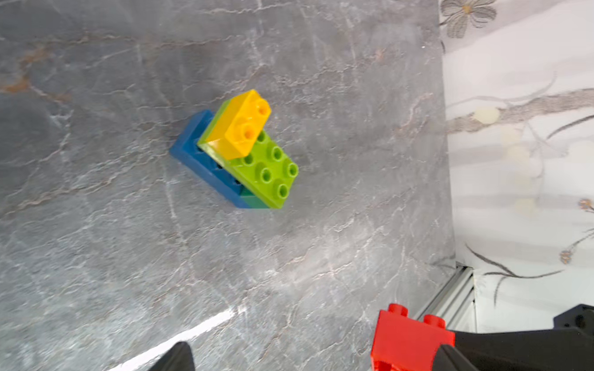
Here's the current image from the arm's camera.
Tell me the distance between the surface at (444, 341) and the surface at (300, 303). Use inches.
6.5 in.

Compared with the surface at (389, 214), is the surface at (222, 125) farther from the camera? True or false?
False.

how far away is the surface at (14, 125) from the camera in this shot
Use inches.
5.7 in.

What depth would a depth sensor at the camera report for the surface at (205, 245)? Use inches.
8.3 in.

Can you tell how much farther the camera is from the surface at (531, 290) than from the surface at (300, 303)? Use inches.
13.1 in.

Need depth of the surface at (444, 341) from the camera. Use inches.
5.0 in.

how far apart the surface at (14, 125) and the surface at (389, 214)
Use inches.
14.7 in.

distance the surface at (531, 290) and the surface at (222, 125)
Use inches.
29.1 in.

